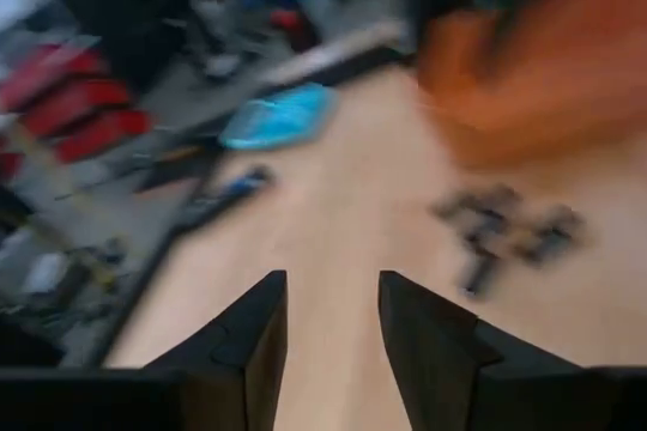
1. Left of the end effector or right of it, where's the thin battery at (209, 205)?
left
